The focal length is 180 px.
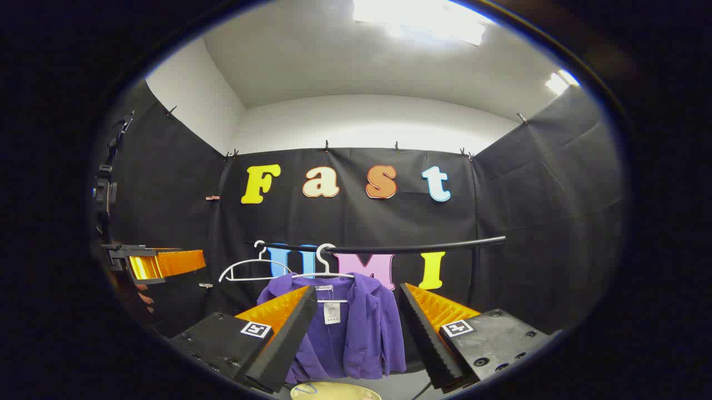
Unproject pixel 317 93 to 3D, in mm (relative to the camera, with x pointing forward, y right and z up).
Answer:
(1850, -519, 1634)

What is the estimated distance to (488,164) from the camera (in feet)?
3.532

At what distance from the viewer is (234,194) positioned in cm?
107.0

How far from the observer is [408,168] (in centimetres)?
117.4

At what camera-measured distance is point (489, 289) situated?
74.9 centimetres

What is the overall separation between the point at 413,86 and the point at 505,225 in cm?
211.8

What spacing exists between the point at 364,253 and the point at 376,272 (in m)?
0.598

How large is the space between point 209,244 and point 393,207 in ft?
4.206

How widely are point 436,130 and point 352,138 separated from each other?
965 millimetres

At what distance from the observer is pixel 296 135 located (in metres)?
1.626

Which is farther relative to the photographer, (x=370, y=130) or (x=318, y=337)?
(x=370, y=130)

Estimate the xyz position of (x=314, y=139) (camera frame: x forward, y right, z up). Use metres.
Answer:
(1.601, -0.418, 0.718)

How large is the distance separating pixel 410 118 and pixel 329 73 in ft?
3.771

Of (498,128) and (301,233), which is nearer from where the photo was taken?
(301,233)

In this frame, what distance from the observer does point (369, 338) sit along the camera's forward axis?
1.211 ft

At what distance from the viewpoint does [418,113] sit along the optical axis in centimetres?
181.2

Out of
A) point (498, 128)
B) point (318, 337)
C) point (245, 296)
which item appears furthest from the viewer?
point (498, 128)

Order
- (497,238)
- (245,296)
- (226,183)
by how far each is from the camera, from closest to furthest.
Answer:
(497,238)
(245,296)
(226,183)

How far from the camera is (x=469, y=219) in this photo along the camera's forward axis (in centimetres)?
104.0

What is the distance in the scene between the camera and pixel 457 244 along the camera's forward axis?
332mm

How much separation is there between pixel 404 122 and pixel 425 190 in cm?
110.7

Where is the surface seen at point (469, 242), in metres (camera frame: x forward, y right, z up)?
(0.321, 0.240, -0.093)
